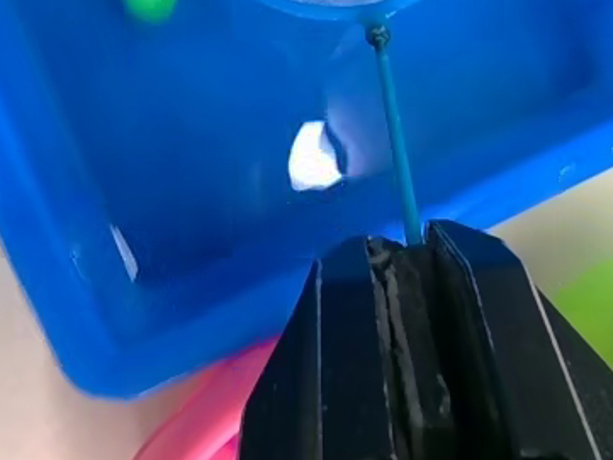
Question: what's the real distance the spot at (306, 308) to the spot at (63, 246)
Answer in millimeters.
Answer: 77 millimeters

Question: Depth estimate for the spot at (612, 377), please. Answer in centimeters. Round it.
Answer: 6 centimeters

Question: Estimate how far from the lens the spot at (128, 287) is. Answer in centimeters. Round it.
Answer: 17 centimeters

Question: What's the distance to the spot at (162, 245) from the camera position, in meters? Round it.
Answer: 0.18 meters

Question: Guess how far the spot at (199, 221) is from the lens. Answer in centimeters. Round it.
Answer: 19 centimeters

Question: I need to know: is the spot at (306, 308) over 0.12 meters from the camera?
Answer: No

